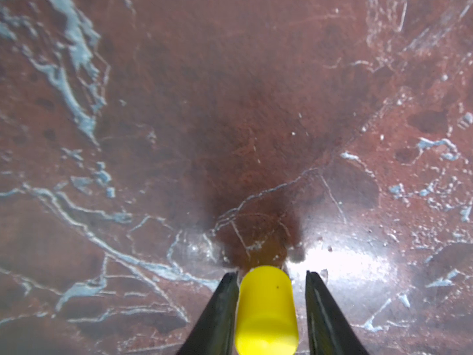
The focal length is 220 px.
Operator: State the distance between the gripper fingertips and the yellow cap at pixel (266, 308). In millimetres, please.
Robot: 11 mm
